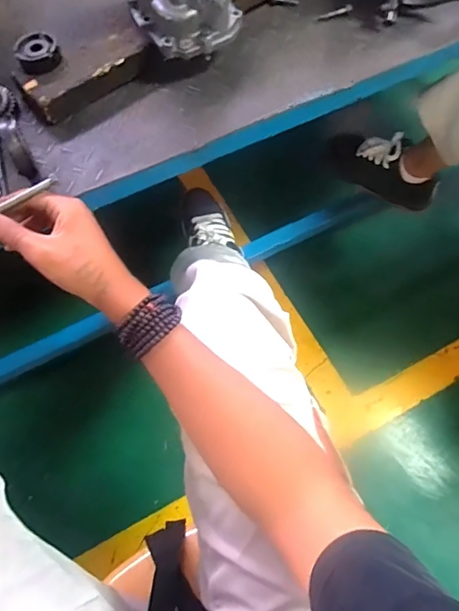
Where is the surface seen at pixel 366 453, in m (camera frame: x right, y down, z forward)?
(0.331, 0.355, 1.091)

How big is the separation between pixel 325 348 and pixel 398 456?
0.334 m

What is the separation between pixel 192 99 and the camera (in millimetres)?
642

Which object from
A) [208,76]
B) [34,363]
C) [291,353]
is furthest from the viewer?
[34,363]

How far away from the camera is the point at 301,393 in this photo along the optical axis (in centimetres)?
48.3

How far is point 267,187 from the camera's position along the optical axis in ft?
4.052

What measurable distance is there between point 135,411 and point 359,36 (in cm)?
94.6

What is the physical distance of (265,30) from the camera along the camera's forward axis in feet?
2.227

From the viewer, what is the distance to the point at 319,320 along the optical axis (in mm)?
1257

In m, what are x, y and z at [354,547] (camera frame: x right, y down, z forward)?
(0.087, 0.167, 0.315)

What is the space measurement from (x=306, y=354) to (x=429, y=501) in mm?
442

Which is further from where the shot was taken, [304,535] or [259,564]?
[259,564]

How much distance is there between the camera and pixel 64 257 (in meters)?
0.382

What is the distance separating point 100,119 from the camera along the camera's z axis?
2.067ft

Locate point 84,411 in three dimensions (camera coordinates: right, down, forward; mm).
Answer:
(-369, 264, 1115)

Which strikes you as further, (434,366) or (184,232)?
(434,366)

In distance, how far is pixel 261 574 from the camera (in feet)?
1.441

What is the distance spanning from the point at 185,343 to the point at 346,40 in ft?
1.933

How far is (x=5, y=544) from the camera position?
1.431ft

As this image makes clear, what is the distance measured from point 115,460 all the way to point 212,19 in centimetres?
97.7

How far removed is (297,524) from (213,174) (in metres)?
0.932

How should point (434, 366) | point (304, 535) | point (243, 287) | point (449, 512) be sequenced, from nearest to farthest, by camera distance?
point (304, 535)
point (243, 287)
point (449, 512)
point (434, 366)

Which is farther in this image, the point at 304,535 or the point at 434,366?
the point at 434,366
